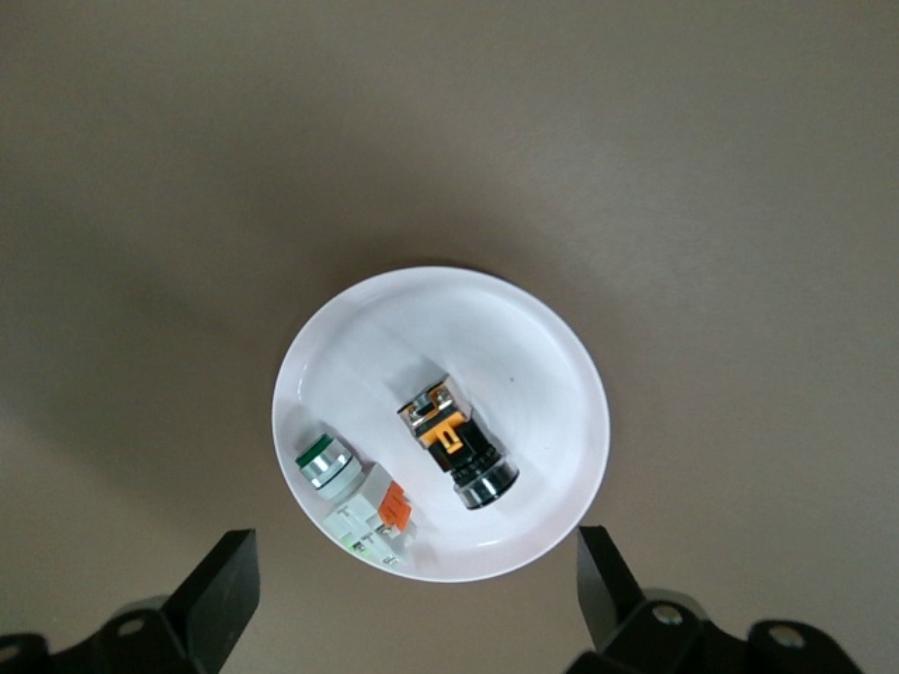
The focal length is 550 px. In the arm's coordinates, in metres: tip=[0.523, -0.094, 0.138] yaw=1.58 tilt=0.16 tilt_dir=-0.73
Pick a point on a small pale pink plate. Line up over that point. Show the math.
Small pale pink plate: pixel (476, 323)
Spot straight below the gripper: (453, 405)
Offset right in the image ≈ 0.009 m
Offset up in the image ≈ 0.035 m
Image right, in the arm's axes = (cos(yaw), sin(yaw)) = (cos(1.58), sin(1.58)) = (-0.009, 1.000)
Image up, in the arm's axes = (-sin(yaw), cos(yaw)) = (-1.000, -0.009)
Move = offset right × image right + offset up × image up = 0.009 × (-0.009, 1.000) + 0.035 × (-1.000, -0.009) = (-0.035, 0.009) m
New position = tip + move = (0.523, -0.094) + (-0.035, 0.009) = (0.488, -0.085) m
Length of the move = √((-0.035)² + 0.009²) = 0.036 m
Lined up before the move (within 0.02 m)? 0.036 ≥ 0.02, so no
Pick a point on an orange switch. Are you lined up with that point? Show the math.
Orange switch: pixel (454, 441)
Spot straight below the gripper: (453, 405)
Offset right in the image ≈ 0.000 m
Offset up in the image ≈ -0.018 m
Image right, in the arm's axes = (cos(yaw), sin(yaw)) = (cos(1.58), sin(1.58)) = (-0.009, 1.000)
Image up, in the arm's axes = (-sin(yaw), cos(yaw)) = (-1.000, -0.009)
Move = offset right × image right + offset up × image up = 0.000 × (-0.009, 1.000) + (-0.018) × (-1.000, -0.009) = (0.018, 0.000) m
New position = tip + move = (0.523, -0.094) + (0.018, 0.000) = (0.541, -0.094) m
Length of the move = √(0.018² + 0.000²) = 0.018 m
Lined up (within 0.02 m)? 0.018 < 0.02, so yes
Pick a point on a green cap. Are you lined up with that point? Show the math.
Green cap: pixel (353, 499)
Spot straight below the gripper: (453, 405)
Offset right in the image ≈ -0.055 m
Offset up in the image ≈ -0.055 m
Image right, in the arm's axes = (cos(yaw), sin(yaw)) = (cos(1.58), sin(1.58)) = (-0.009, 1.000)
Image up, in the arm's axes = (-sin(yaw), cos(yaw)) = (-1.000, -0.009)
Move = offset right × image right + offset up × image up = -0.055 × (-0.009, 1.000) + (-0.055) × (-1.000, -0.009) = (0.055, -0.055) m
New position = tip + move = (0.523, -0.094) + (0.055, -0.055) = (0.578, -0.149) m
Length of the move = √(0.055² + (-0.055)²) = 0.078 m
Lined up (within 0.02 m)? 0.078 ≥ 0.02, so no
